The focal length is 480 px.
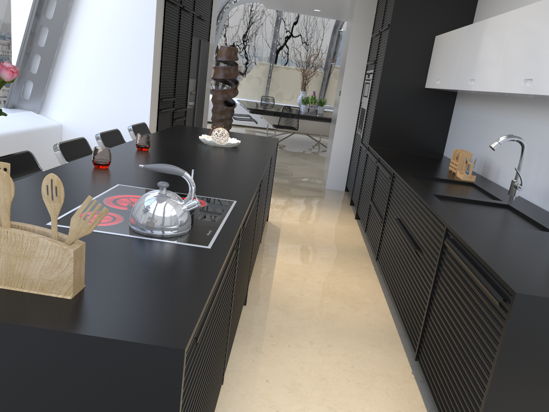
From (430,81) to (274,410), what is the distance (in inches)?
148

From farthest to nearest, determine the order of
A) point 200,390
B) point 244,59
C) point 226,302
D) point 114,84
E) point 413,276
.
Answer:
point 244,59
point 114,84
point 413,276
point 226,302
point 200,390

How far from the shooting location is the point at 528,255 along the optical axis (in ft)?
6.51

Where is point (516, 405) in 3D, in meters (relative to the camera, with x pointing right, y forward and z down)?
(0.84, 1.66, 0.70)

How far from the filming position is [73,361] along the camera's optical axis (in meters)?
1.03

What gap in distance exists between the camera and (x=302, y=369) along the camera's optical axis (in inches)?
96.9

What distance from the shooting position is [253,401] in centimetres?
217

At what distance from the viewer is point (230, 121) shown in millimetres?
8558

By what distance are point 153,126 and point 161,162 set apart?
264 cm

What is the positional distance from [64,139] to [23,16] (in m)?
1.29

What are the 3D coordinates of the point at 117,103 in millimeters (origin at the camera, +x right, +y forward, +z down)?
(-1699, 5150, -1106)

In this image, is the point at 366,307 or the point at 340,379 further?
the point at 366,307

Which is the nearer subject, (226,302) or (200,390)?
(200,390)

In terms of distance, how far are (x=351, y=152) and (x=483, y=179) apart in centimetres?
291

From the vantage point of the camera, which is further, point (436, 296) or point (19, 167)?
point (19, 167)

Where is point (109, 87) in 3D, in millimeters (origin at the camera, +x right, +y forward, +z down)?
(-1779, 5114, -1272)

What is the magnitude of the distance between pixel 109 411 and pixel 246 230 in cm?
130

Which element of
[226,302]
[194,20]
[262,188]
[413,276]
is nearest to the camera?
[226,302]

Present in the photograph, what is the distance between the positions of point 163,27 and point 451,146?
3.32m

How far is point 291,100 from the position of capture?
13.4 m

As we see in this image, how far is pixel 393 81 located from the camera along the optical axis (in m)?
4.98

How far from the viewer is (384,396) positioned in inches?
91.7

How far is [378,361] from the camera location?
2.62m
